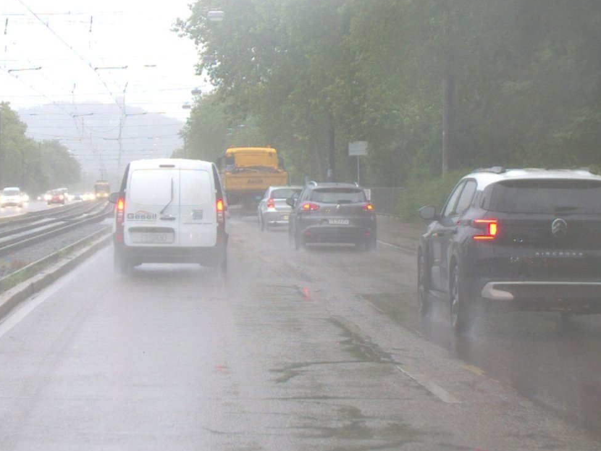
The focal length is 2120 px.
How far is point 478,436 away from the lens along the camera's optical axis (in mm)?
12243

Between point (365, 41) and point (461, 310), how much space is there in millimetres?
57662

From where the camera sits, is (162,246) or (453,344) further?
(162,246)

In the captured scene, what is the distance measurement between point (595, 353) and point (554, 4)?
19.5m

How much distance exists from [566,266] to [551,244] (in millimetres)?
249

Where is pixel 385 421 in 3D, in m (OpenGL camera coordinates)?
(0.52, -1.19, -12.99)

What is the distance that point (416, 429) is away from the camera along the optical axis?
41.7ft

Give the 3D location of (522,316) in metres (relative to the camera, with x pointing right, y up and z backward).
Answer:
(2.04, -0.83, -19.64)

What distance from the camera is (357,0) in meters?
77.4

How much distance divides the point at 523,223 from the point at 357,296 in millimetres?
6778

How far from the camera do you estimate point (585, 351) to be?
18.0 m

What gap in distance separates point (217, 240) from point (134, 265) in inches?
50.3

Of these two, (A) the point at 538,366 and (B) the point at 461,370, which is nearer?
(B) the point at 461,370

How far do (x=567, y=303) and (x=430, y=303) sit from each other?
3.48m

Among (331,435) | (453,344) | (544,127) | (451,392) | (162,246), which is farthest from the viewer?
(544,127)

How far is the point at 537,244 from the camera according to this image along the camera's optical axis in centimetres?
1956

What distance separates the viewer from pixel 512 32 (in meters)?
38.4

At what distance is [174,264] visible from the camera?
102 ft

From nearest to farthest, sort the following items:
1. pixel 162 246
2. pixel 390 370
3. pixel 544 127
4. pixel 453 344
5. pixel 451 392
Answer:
pixel 451 392, pixel 390 370, pixel 453 344, pixel 162 246, pixel 544 127

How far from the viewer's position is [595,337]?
63.5 ft

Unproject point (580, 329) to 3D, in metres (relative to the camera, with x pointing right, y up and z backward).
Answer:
(2.55, -0.94, -19.45)

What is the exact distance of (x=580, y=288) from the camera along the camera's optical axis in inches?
774

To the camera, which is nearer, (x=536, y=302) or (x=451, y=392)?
(x=451, y=392)
